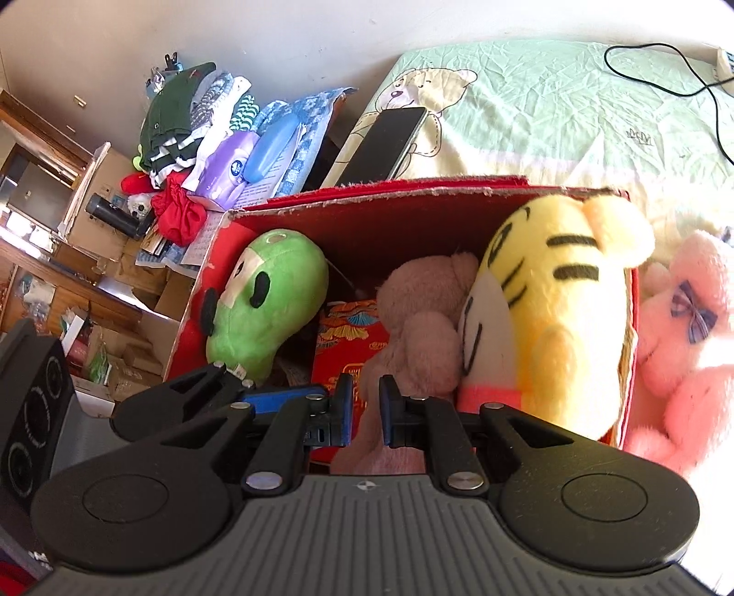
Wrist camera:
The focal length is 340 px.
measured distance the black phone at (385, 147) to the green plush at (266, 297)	0.256 m
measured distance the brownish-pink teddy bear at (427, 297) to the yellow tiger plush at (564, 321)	0.094 m
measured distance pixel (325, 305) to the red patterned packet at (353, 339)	0.047 m
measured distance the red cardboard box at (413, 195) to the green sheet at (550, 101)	0.288 m
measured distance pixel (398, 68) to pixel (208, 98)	0.377 m
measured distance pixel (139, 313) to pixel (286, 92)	2.241 m
